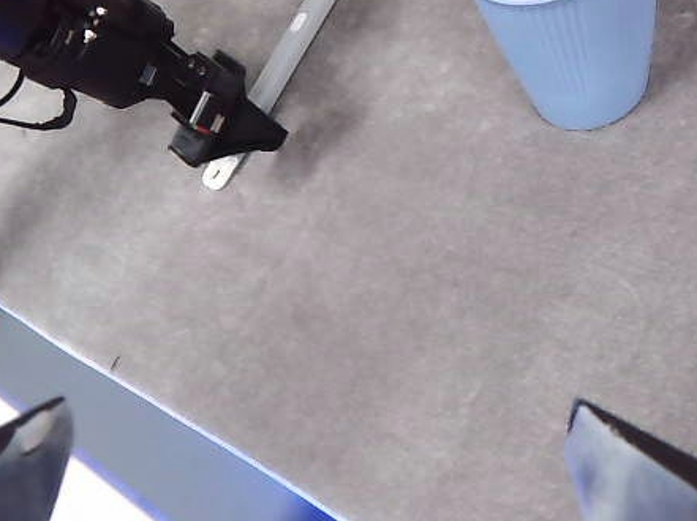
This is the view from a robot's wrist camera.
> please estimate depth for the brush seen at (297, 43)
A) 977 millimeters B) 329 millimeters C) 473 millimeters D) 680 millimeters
C
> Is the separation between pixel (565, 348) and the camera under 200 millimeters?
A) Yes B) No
B
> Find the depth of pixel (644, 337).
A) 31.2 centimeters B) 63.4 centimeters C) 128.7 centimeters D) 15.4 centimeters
A
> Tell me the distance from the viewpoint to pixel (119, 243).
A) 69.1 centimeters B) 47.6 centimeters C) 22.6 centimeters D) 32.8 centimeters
B
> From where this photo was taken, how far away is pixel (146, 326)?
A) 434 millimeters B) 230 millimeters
A
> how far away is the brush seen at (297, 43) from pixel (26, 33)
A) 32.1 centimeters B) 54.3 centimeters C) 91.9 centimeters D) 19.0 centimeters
D
